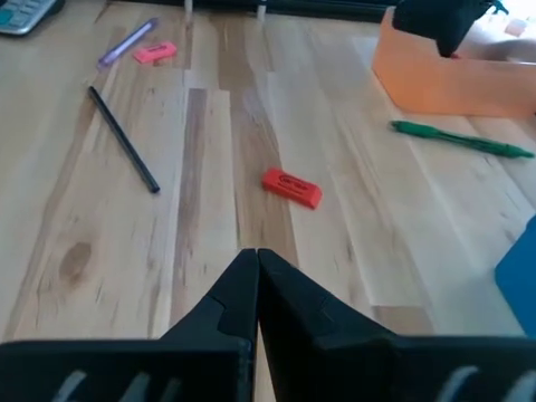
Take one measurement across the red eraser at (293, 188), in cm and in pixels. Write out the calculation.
Real span ≈ 5.2 cm
Opposite edges: (263, 175), (321, 200)
Span in pixels = √((321 − 263)² + (200 − 175)²) = 63 px
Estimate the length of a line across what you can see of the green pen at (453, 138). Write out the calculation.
Real span ≈ 14.2 cm
Opposite edges: (390, 123), (533, 157)
Span in pixels = √((533 − 390)² + (157 − 123)²) = 147 px
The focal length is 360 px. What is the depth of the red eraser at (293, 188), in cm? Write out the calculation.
Distance = focal length × real span / span in pixels = 360 × 5.2 / 63 = 29.7 cm
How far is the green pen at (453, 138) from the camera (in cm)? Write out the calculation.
Distance = focal length × real span / span in pixels = 360 × 14.2 / 147 = 34.8 cm
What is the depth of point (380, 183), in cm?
31.5
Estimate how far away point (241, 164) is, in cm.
31.6
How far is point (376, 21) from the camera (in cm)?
55.4
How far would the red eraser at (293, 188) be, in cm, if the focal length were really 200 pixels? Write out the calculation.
Distance = focal length × real span / span in pixels = 200 × 5.2 / 63 = 16.5 cm
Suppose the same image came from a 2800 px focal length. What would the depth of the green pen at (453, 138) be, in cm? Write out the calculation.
Distance = focal length × real span / span in pixels = 2800 × 14.2 / 147 = 270.5 cm
